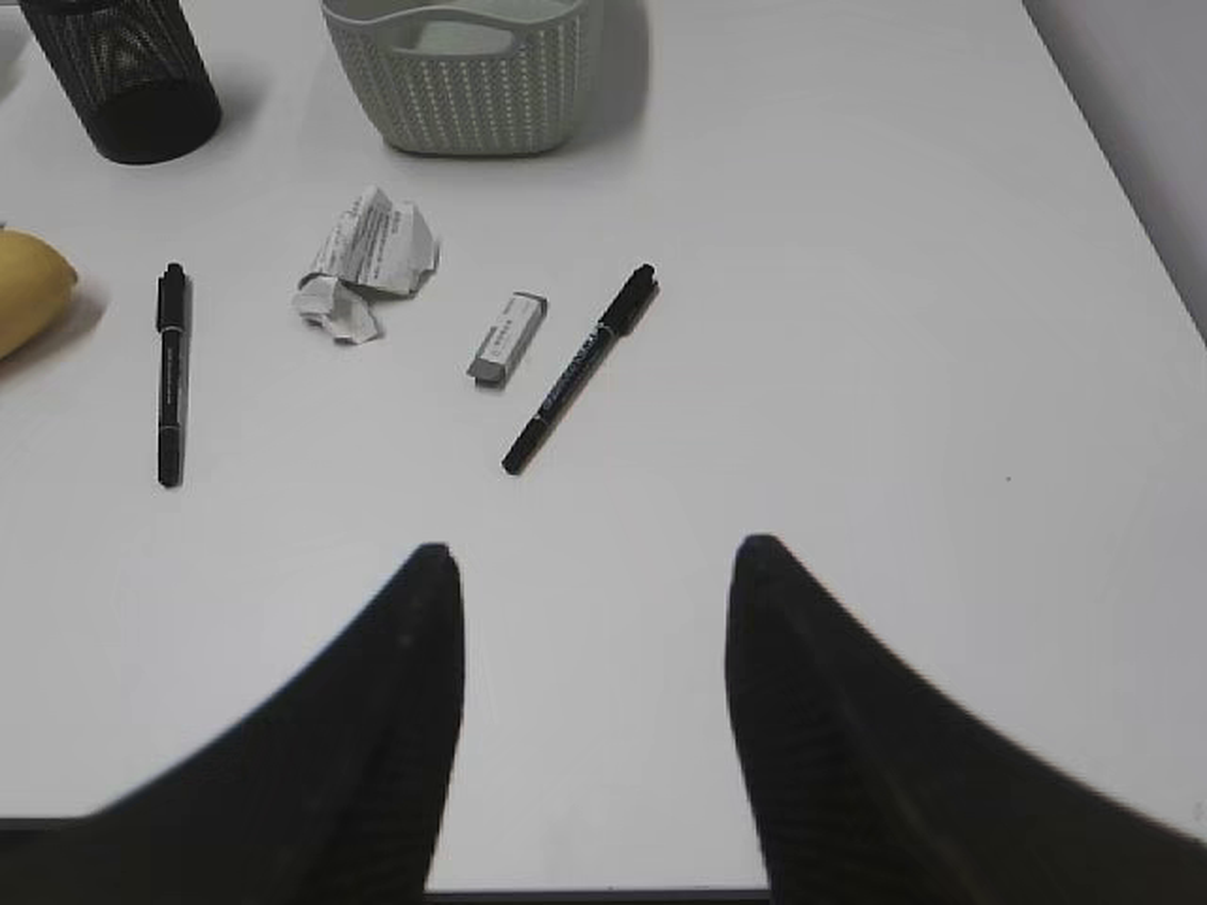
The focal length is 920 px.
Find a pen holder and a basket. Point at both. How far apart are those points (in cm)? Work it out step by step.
Pen holder: at (123, 57), depth ≈ 50.1 cm
Basket: at (462, 76), depth ≈ 48.4 cm
Offset across the image ≈ 18.5 cm
Depth offset = 50.1 − 48.4 = 1.7 cm
Straight-line distance = √(offset across the image² + depth offset²) = √(18.5² + 1.7²) = 18.6 cm
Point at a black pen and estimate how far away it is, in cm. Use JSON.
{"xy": [617, 321], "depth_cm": 44.7}
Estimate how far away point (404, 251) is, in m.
0.466
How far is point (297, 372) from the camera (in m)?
0.444
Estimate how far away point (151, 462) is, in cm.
41.4
